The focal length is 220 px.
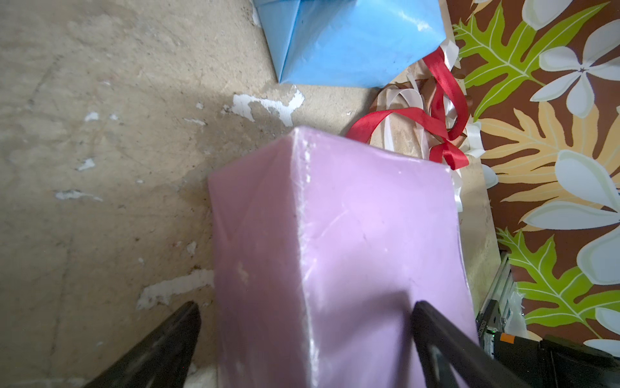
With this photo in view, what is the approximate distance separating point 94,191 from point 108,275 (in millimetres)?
34

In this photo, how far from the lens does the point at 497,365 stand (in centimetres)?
6.2

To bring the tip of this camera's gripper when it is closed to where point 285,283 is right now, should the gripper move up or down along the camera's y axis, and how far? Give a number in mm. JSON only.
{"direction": "up", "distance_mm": 25}

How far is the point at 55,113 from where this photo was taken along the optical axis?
0.088 m

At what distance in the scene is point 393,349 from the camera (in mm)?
82

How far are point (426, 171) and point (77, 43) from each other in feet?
0.571

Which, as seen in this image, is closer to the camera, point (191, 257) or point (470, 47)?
point (191, 257)

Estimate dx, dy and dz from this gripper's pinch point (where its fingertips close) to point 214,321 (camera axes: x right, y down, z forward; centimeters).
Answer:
(-4.9, 1.3, 1.8)

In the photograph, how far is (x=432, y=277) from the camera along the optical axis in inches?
4.28

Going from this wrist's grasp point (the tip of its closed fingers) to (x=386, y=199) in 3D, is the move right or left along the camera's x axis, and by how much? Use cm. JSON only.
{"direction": "right", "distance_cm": 3.2}

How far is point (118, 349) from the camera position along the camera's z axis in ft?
0.295

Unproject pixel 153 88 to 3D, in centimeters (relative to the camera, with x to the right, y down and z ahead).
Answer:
(-7.9, -4.9, 11.0)

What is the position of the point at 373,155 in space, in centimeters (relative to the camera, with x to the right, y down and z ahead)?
(2.6, -1.4, 8.8)

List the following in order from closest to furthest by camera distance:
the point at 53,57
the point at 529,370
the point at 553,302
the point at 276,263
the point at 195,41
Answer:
the point at 276,263 → the point at 53,57 → the point at 195,41 → the point at 529,370 → the point at 553,302

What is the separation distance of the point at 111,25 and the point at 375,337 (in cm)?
17.1

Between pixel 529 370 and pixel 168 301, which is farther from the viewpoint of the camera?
pixel 529 370

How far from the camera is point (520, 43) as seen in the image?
1.577ft

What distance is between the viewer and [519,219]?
525mm

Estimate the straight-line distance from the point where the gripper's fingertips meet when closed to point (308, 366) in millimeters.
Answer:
37

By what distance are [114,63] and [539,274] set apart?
2.606 feet

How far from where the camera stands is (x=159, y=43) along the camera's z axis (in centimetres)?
11.5

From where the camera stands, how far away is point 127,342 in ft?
0.301

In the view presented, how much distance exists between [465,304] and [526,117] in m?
0.580

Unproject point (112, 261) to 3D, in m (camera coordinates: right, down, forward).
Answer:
(-0.083, 0.028, 0.092)

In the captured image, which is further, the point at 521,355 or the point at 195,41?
the point at 521,355

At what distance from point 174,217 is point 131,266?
0.025 metres

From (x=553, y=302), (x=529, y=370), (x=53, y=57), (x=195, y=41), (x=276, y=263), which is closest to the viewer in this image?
(x=276, y=263)
